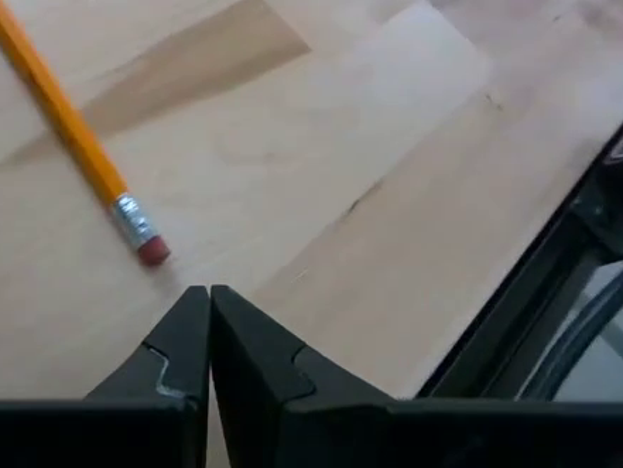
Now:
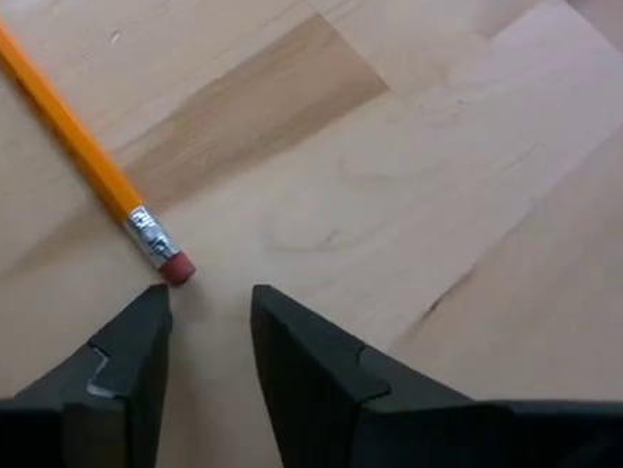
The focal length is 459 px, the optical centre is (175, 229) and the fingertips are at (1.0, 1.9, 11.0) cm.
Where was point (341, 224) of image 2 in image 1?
[275, 145]
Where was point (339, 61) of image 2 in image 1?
[274, 28]
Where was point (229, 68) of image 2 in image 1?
[185, 26]
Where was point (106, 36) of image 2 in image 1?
out of view
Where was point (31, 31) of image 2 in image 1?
out of view
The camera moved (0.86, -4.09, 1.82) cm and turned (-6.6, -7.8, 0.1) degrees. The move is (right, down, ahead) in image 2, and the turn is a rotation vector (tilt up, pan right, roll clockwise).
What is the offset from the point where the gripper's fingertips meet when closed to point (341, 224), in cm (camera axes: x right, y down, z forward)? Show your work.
In image 1: (275, 145)
Lens distortion: small
Corrected for the turn = (275, 145) rotated by (6.6, 7.8, -0.1) degrees = (347, 84)
Shift in y = 84 - 224 = -140 px
Pixels from centre = 84 - 229 = -145 px
Depth = (focal length · move down - pixels from centre · move ahead) / shift = (459 · (-4.09) - (-145) · 1.82) / (-140) = (-1877.31 - (-263.9)) / (-140) = -1613.41 / (-140) = 11.5 cm
Right of the camera = (x - centre x) · depth / focal length = (341 - 175) · 11.5 / 459 = 4.2 cm
Down from the camera = (y - centre y) · depth / focal length = (224 - 229) · 11.5 / 459 = -0.1 cm
Offset = (right, down, depth) - fingertips = (4.2, -0.1, 11.5) - (1.0, 1.9, 11.0) = (3.2, -2.0, 0.5) cm
Between the fingers? maybe
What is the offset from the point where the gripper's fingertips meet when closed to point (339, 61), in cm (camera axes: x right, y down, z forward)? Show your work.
In image 1: (274, 28)
Lens distortion: small
Corrected for the turn = (274, 28) rotated by (6.6, 7.8, -0.1) degrees = (350, -49)
Shift in y = -49 - 61 = -110 px
Pixels from centre = -49 - 229 = -278 px
Depth = (focal length · move down - pixels from centre · move ahead) / shift = (459 · (-4.09) - (-278) · 1.82) / (-110) = (-1877.31 - (-505.96)) / (-110) = -1371.35 / (-110) = 12.5 cm
Right of the camera = (x - centre x) · depth / focal length = (339 - 175) · 12.5 / 459 = 4.5 cm
Down from the camera = (y - centre y) · depth / focal length = (61 - 229) · 12.5 / 459 = -4.6 cm
Offset = (right, down, depth) - fingertips = (4.5, -4.6, 12.5) - (1.0, 1.9, 11.0) = (3.5, -6.5, 1.5) cm
Between the fingers? no
